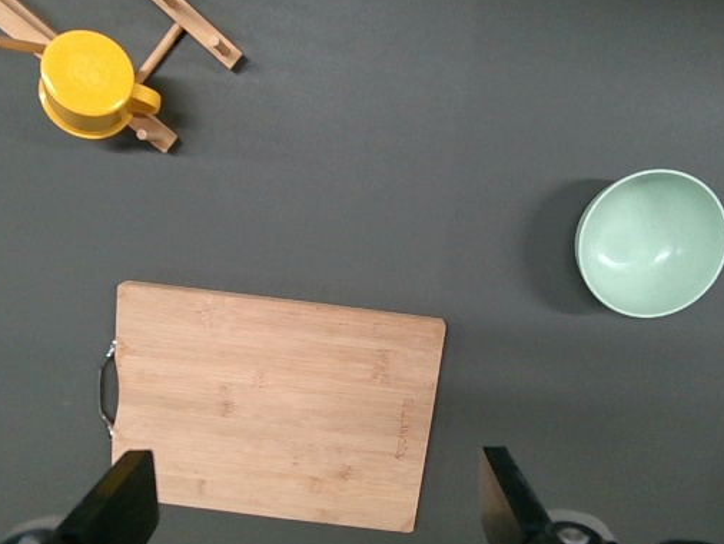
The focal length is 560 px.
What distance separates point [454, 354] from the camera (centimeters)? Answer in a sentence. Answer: The camera sees point [454, 354] at a depth of 57.6 centimeters.
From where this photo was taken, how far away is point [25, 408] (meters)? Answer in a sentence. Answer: Looking through the camera, point [25, 408] is about 0.589 meters away.
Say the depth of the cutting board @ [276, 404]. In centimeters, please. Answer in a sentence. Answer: The cutting board @ [276, 404] has a depth from the camera of 57.3 centimeters.
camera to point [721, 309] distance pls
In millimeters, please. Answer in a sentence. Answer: The estimated depth of point [721, 309] from the camera is 566 millimeters.
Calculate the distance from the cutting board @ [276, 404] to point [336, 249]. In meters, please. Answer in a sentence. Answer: A straight line from the cutting board @ [276, 404] to point [336, 249] would be 0.172 meters long.
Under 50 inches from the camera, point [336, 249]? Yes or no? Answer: yes
